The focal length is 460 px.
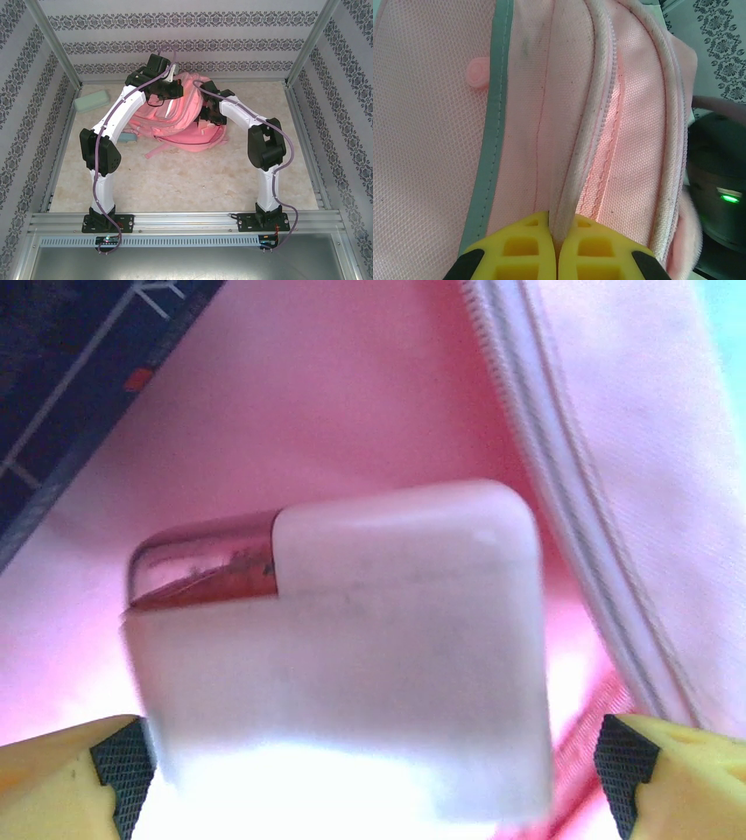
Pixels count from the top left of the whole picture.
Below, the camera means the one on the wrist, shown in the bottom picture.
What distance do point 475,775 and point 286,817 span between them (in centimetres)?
3.8

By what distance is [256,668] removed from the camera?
84mm

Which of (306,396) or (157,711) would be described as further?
(306,396)

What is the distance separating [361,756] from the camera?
3.32 inches

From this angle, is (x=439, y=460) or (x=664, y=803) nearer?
(x=664, y=803)

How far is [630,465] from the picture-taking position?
0.321 ft

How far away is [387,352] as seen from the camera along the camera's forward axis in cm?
11.3

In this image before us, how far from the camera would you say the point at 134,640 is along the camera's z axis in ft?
0.283

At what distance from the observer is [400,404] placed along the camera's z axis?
0.380 feet

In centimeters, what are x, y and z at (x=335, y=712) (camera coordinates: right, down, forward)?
(-0.7, 2.7, 8.3)

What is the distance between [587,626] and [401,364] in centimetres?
8.7

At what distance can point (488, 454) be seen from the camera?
0.381 feet

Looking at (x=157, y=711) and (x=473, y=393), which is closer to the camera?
(x=157, y=711)

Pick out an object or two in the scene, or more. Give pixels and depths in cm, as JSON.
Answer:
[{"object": "zip", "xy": [547, 425], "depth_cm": 9.6}, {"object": "small pale-pink boxy block", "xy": [351, 653], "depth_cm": 8.1}]

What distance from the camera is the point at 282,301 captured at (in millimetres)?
112

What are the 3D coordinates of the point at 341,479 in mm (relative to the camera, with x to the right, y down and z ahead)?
(-9, -23, 121)

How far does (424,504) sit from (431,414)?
0.154 feet
